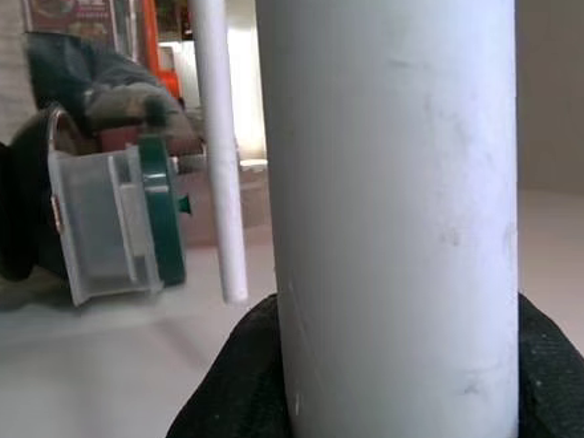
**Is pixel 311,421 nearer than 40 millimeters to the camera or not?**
Nope.

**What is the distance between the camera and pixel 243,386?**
The depth is 64 millimeters.

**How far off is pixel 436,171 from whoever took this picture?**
Close to 55 millimeters.

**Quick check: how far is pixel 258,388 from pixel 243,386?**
Around 2 millimeters.

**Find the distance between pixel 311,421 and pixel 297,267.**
~18 millimeters

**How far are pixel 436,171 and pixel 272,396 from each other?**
About 32 millimeters, straight-line.

